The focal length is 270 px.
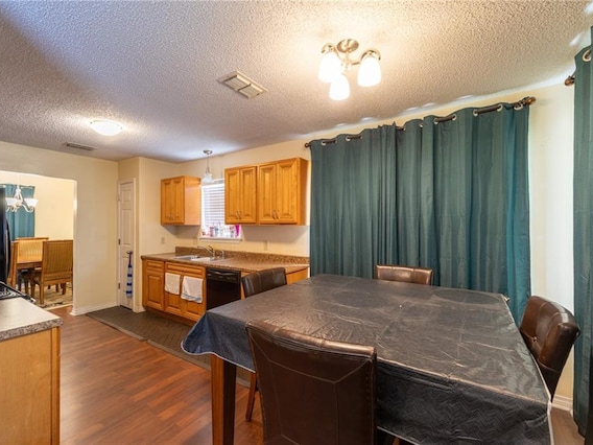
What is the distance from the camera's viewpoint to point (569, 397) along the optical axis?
2105 mm

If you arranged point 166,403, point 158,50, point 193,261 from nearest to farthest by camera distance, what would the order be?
1. point 158,50
2. point 166,403
3. point 193,261

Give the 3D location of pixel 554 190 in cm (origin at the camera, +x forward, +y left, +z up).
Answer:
(216, -201, 25)

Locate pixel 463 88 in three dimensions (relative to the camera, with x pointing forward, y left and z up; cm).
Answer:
(221, -133, 108)

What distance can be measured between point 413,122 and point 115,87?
259cm

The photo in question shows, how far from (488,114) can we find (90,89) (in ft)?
10.7

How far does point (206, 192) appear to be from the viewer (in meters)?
4.47

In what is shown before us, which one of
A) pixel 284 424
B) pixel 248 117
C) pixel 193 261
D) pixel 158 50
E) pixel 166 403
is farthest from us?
pixel 193 261

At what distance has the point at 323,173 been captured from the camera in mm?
3170

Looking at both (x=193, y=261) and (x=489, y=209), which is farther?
(x=193, y=261)

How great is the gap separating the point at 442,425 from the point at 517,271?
186 cm

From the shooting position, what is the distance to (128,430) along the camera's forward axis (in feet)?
5.83

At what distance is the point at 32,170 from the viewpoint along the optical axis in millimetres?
3667

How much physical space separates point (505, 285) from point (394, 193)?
1171mm

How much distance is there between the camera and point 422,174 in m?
2.54

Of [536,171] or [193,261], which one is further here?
[193,261]

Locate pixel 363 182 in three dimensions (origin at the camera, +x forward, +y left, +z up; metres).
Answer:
(2.89, -0.71, 0.43)

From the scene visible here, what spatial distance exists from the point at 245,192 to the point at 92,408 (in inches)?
101

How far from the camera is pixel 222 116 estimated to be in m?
2.67

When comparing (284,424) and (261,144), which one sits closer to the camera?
(284,424)

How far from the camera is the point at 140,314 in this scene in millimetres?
4116

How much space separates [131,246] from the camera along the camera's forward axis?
436cm

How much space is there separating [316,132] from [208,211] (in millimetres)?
2287
